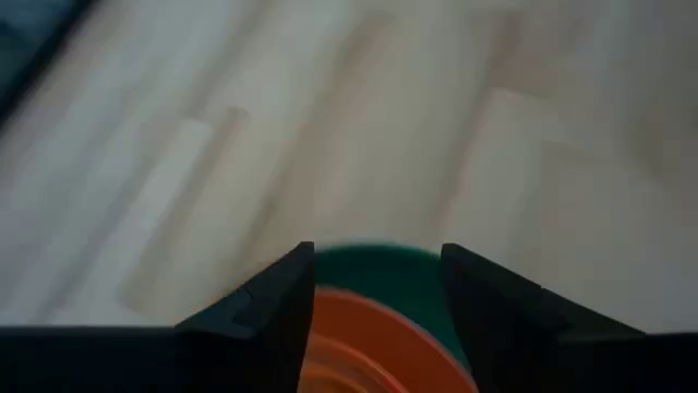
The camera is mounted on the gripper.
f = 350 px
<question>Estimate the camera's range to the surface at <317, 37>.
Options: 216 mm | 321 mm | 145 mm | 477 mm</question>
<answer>321 mm</answer>
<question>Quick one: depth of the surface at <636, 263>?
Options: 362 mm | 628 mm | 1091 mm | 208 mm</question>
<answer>208 mm</answer>
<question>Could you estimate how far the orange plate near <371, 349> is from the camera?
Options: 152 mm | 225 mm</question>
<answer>225 mm</answer>
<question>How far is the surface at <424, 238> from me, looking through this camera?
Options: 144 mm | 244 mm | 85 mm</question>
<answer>244 mm</answer>
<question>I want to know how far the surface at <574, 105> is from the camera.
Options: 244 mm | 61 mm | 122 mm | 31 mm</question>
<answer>244 mm</answer>
